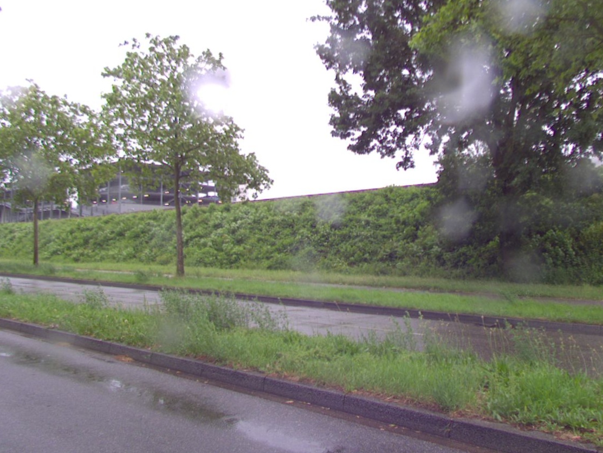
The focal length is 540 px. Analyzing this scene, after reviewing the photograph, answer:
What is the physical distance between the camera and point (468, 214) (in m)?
24.3

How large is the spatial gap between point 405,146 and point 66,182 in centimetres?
1843

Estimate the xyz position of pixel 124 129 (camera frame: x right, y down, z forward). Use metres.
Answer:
(-8.25, -4.37, 25.41)

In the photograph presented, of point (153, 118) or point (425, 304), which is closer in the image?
point (425, 304)

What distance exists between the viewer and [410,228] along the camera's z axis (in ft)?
104

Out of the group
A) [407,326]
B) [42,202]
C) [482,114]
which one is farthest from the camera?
[42,202]

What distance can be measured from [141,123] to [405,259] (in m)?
15.2

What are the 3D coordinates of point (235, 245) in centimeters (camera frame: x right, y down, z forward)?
(-489, 137, 4049)

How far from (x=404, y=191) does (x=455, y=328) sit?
26710 millimetres

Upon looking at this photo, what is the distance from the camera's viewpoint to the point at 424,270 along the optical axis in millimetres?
27182

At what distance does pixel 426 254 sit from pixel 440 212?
19.0 ft

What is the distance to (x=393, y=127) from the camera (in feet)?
87.7

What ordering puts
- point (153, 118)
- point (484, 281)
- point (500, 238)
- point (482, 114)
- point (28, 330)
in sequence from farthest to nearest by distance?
point (500, 238) > point (484, 281) > point (153, 118) > point (482, 114) > point (28, 330)

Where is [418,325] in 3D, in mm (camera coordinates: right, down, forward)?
(2518, 2060, 11519)

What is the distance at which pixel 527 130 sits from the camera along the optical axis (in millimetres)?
19245

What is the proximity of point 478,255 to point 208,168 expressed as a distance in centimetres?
1411

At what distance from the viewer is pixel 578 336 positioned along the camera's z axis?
1056 centimetres

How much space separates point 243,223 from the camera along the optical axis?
42120mm

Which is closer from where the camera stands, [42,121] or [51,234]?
[42,121]

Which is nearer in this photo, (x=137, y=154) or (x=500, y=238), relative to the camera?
(x=137, y=154)

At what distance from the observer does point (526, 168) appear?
18840mm

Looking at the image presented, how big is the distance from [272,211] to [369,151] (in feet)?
59.6

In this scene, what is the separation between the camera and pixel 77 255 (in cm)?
5250
